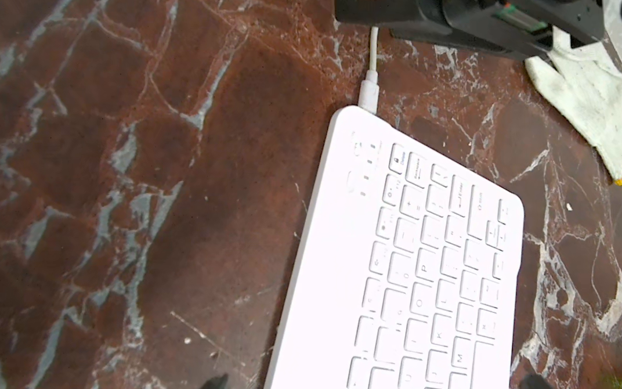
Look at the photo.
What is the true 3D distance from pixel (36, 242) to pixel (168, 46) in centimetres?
8.0

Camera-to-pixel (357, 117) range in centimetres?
19.8

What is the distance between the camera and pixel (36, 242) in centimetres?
14.2

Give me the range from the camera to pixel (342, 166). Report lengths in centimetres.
19.1

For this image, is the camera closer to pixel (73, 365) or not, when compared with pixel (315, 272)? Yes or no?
yes

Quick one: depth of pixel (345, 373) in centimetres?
18.0

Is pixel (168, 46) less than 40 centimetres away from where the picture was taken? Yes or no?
yes

